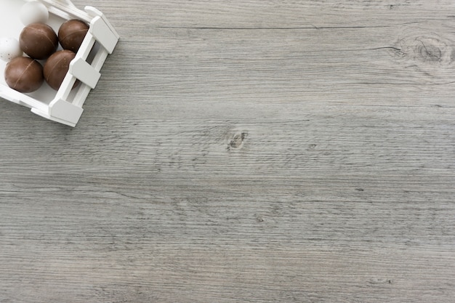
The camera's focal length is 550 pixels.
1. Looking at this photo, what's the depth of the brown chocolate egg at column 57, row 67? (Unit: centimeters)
53.6cm
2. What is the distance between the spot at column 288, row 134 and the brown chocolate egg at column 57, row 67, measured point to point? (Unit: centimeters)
24.0cm
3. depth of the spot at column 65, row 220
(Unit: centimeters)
57.8cm
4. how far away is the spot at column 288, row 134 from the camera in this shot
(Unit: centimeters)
57.5cm
